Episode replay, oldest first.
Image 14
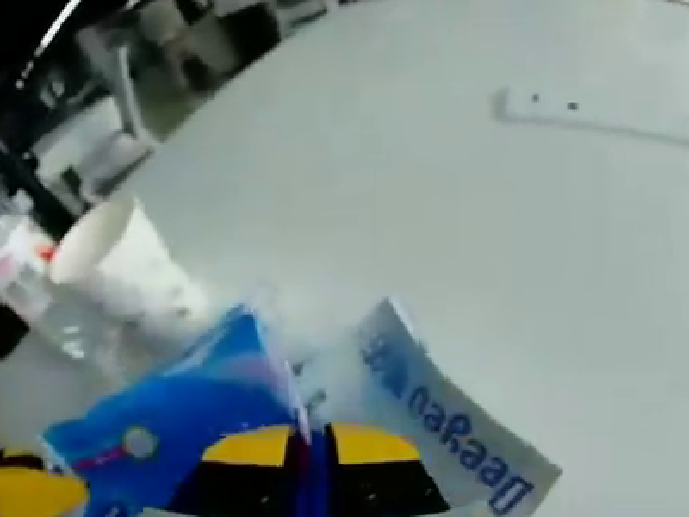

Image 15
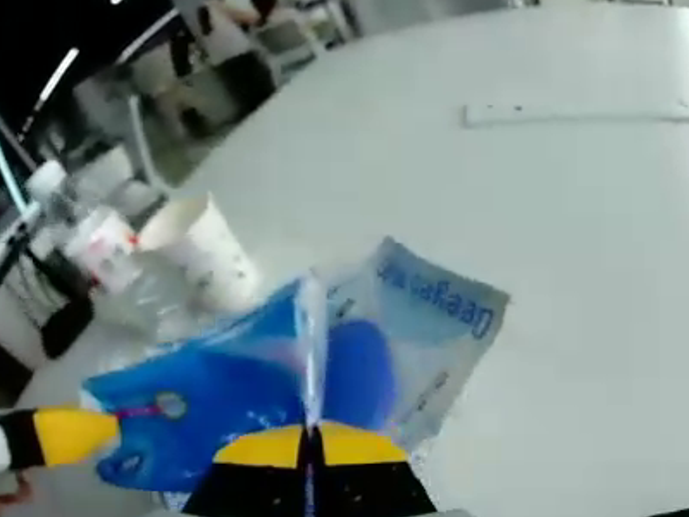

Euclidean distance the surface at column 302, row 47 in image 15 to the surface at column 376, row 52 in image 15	212.3 cm
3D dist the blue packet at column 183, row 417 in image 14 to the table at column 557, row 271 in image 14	18.0 cm
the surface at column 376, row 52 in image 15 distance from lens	69.7 cm
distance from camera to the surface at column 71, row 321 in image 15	35.6 cm
